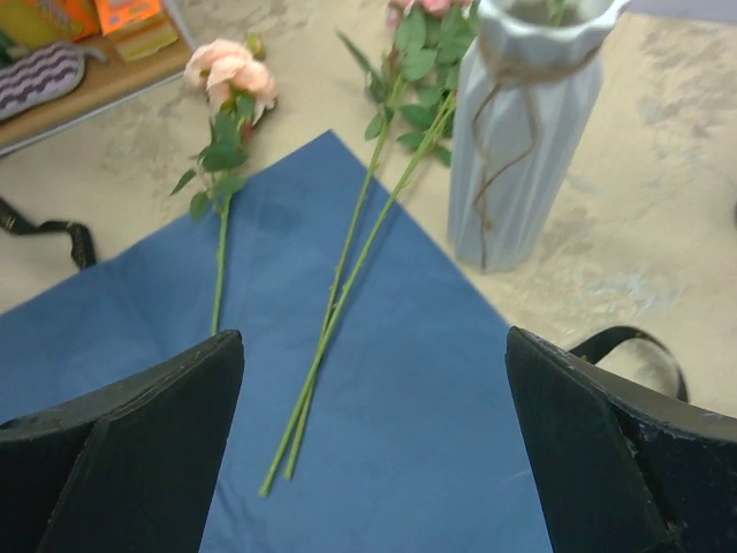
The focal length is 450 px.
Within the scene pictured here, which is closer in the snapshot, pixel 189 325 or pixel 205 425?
pixel 205 425

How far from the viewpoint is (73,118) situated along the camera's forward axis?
1.781ft

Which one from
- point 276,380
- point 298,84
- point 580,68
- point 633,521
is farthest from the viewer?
point 298,84

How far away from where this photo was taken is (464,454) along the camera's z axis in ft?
1.144

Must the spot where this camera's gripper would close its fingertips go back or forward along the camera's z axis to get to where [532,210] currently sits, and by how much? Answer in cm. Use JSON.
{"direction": "forward", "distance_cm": 16.0}

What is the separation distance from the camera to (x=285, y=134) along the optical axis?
50.4cm

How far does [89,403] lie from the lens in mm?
84

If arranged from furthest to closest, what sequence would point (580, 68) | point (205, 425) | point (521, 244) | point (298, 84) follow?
point (298, 84)
point (521, 244)
point (580, 68)
point (205, 425)

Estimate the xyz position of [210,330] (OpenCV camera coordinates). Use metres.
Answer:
(-0.154, 0.043, 0.414)

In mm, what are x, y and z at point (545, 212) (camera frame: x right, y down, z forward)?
(119, -51, 322)

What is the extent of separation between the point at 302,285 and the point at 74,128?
0.373m

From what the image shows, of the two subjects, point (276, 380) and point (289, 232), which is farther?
point (289, 232)

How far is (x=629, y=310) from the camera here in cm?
38.5

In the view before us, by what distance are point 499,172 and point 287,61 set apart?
0.390 meters

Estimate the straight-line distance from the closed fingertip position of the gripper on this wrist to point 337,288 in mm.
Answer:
273

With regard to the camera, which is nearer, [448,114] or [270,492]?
[270,492]

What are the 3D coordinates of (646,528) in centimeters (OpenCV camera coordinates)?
(4.3, 3.9, 7.2)

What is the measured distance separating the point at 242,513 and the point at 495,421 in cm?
21.1

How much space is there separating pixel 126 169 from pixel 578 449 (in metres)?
0.552

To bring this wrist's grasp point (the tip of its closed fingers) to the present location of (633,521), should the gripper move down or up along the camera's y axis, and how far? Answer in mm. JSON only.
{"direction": "down", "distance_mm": 22}

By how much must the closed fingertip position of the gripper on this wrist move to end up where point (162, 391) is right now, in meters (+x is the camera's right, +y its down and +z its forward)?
(-0.043, 0.004, -0.056)

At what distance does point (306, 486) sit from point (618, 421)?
32.1 centimetres

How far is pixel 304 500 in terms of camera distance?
0.349 metres

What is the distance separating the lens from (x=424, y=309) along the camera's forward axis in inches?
15.83

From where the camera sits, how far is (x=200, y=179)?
1.612ft

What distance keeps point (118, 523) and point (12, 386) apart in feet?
1.455

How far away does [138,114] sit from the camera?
541 millimetres
